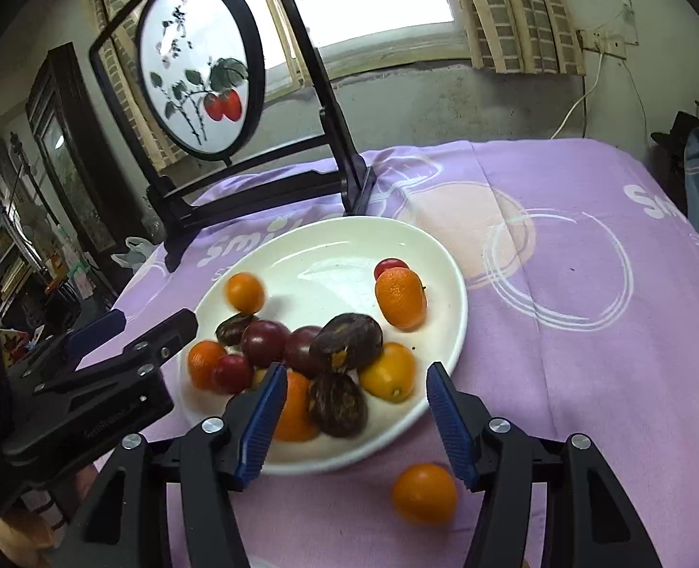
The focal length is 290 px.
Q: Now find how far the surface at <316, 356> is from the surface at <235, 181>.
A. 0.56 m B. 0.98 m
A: A.
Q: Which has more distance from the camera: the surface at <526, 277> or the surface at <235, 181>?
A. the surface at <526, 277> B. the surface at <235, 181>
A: B.
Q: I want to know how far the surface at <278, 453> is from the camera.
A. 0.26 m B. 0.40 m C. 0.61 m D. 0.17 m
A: D.
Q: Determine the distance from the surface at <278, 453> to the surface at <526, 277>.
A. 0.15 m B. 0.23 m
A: B.
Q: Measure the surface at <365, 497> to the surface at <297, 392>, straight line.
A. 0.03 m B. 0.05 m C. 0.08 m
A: C.
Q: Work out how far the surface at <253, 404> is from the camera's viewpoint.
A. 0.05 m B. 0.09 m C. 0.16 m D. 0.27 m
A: B.
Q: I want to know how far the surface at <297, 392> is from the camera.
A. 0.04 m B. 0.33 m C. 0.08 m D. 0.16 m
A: D.
